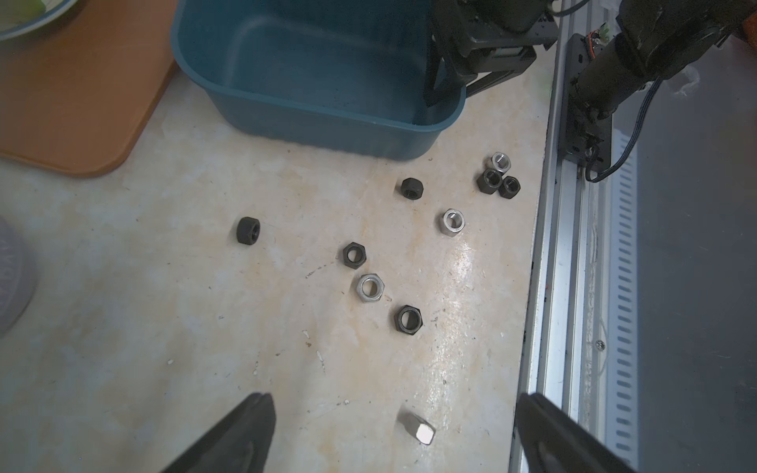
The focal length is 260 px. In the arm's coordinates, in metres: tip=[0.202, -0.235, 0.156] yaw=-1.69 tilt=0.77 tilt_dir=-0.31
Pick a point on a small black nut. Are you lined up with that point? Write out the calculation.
Small black nut: at (248, 227)
Where the gripper would land if it went straight down: (357, 360)
Gap right in the image ≈ -0.098 m
Gap up in the image ≈ 0.103 m
Image right, in the arm's axes = (cos(yaw), sin(yaw)) = (cos(-1.69), sin(-1.69)) = (-0.119, -0.993)
Image up, in the arm's axes = (-sin(yaw), cos(yaw)) = (0.993, -0.119)
Move = gap right · image right + gap up · image up = -0.098 · (-0.119, -0.993) + 0.103 · (0.993, -0.119) = (0.114, 0.085) m
Target = tip + move = (0.202, -0.235) + (0.114, 0.085) = (0.316, -0.150) m
Distance to move = √(0.114² + 0.085²) = 0.142 m
Lined up (within 0.02 m)? 0.142 ≥ 0.02, so no
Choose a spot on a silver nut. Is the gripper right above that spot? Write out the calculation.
Silver nut: at (371, 296)
Where the gripper would land if it went straight down: (357, 360)
Gap right in the image ≈ 0.011 m
Gap up in the image ≈ 0.051 m
Image right, in the arm's axes = (cos(yaw), sin(yaw)) = (cos(-1.69), sin(-1.69)) = (-0.119, -0.993)
Image up, in the arm's axes = (-sin(yaw), cos(yaw)) = (0.993, -0.119)
Move = gap right · image right + gap up · image up = 0.011 · (-0.119, -0.993) + 0.051 · (0.993, -0.119) = (0.049, -0.017) m
Target = tip + move = (0.202, -0.235) + (0.049, -0.017) = (0.251, -0.252) m
Distance to move = √(0.049² + (-0.017)²) = 0.052 m
Lined up (within 0.02 m)? 0.052 ≥ 0.02, so no
